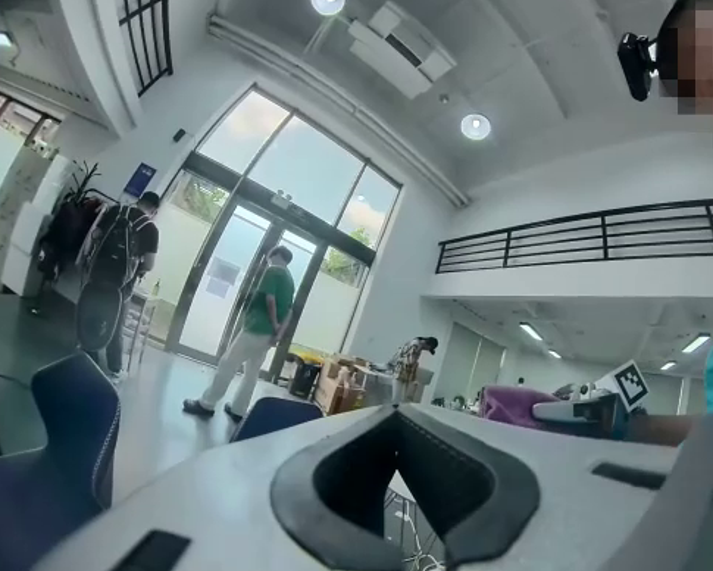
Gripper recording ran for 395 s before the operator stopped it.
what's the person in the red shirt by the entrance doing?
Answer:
Shirt's green, not red; they're just standing there
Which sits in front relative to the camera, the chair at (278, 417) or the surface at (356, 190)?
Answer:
the chair at (278, 417)
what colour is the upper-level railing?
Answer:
Black
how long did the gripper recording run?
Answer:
The recording ran for 395 s.
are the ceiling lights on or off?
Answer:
On
